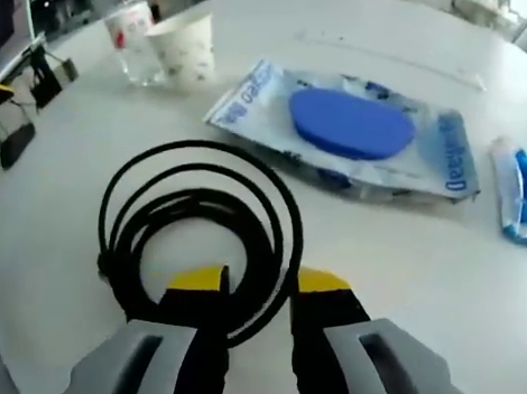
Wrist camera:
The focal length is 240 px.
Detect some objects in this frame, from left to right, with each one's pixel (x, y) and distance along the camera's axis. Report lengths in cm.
1. paper cup: [183, 45]; 19.7 cm
2. black coiled cable: [259, 296]; 10.7 cm
3. blue oval object: [340, 123]; 17.2 cm
4. white blue plastic package: [437, 165]; 13.3 cm

